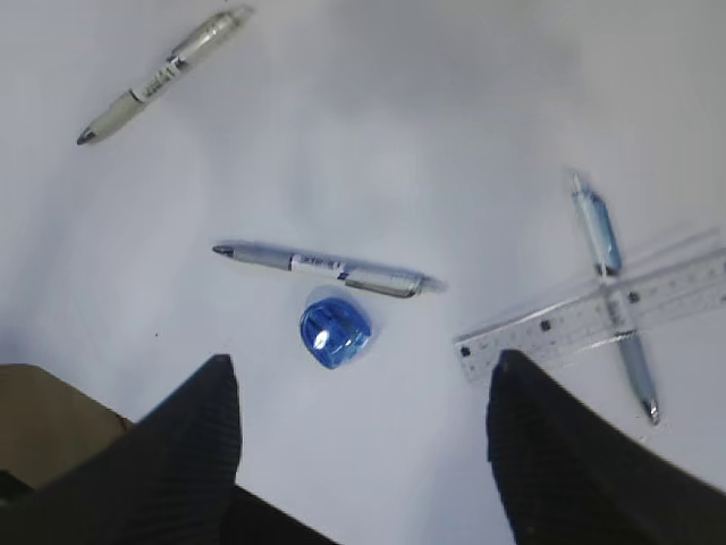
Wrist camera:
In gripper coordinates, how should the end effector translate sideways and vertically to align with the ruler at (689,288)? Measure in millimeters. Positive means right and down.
[+186, +75]
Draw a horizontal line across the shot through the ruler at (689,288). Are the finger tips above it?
no
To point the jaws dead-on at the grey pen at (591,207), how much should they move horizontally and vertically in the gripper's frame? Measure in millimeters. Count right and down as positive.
[+135, +36]
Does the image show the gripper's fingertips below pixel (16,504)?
no
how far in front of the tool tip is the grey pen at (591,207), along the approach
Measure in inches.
7.7
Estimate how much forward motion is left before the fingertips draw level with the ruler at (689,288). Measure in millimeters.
170
